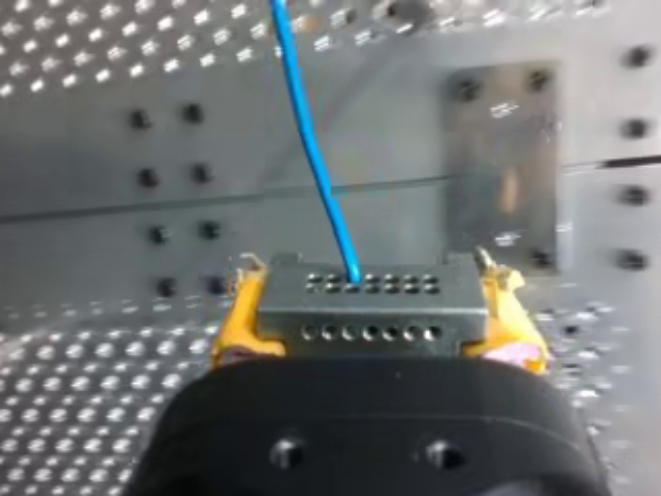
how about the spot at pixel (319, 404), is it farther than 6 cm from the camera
Yes
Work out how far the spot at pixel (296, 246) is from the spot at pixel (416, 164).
7.7 cm
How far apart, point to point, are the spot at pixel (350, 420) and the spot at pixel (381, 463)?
0.8 cm
